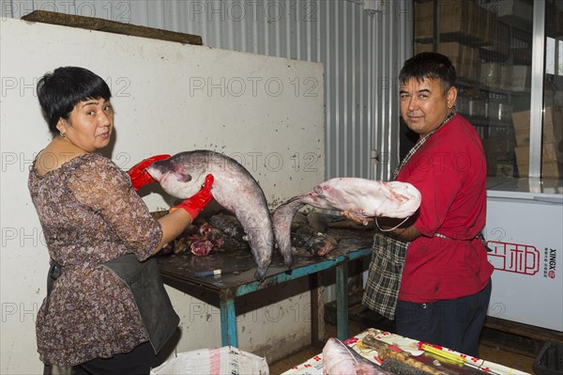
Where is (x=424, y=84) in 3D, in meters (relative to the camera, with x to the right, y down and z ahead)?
(0.71, -0.51, 2.38)

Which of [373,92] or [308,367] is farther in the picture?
[373,92]

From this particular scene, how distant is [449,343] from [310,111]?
8.11 ft

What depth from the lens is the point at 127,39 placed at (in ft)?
10.1

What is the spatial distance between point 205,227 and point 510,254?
8.87ft

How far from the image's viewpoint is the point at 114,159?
307cm

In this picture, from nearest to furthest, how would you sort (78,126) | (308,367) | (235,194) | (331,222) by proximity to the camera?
(308,367)
(78,126)
(235,194)
(331,222)

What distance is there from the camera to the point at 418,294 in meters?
2.35

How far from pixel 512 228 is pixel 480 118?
236cm

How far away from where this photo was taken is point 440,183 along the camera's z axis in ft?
6.95

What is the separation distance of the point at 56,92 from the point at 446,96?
6.01ft

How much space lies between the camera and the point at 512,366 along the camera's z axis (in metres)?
4.08

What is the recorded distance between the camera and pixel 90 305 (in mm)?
2137

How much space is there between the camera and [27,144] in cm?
271

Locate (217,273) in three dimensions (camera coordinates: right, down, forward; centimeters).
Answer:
(-36, 48, 269)

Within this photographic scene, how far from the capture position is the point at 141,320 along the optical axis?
2232 millimetres

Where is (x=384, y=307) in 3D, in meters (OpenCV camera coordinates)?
(0.53, 0.62, 2.45)

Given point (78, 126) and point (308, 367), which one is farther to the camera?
point (78, 126)

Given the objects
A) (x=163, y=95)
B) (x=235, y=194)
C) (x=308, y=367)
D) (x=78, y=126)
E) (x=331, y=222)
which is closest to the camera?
(x=308, y=367)

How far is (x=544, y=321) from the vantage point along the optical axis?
13.3ft

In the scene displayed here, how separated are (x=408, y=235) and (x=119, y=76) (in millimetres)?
2045

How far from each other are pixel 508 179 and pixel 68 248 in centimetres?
482

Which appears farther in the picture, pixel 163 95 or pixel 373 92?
pixel 373 92
